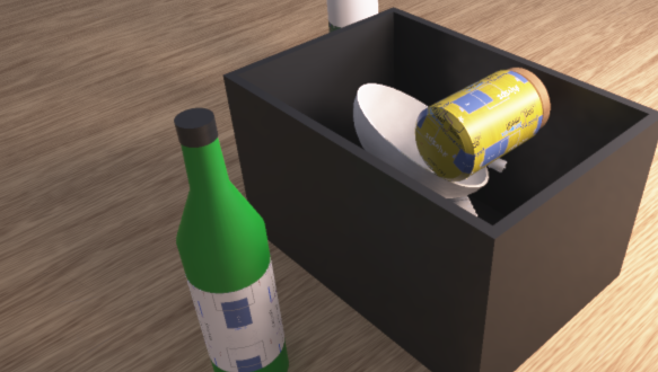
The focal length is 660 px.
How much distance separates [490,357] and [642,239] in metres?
0.33

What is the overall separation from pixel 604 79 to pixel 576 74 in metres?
0.05

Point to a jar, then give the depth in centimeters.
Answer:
(481, 123), 62.9 centimeters

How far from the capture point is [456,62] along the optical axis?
805 mm

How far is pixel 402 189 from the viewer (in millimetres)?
569

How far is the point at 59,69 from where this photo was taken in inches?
50.42

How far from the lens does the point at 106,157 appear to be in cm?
103.3

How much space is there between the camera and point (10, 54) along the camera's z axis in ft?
4.41

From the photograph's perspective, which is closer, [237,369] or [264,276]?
[264,276]

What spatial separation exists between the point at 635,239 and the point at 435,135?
0.34 m

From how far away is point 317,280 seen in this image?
0.79 meters

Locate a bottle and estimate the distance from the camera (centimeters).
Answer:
(228, 267), 55.8 centimeters

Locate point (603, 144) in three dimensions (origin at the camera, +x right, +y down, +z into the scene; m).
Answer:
(0.289, -0.044, 0.684)

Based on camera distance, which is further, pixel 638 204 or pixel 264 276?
pixel 638 204

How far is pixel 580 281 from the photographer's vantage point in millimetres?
674

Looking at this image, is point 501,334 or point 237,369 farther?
point 237,369

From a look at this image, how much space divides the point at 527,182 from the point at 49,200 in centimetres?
64.9

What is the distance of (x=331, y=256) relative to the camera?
28.85 inches

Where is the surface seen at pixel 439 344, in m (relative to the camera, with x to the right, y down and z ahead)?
(0.107, 0.154, 0.633)
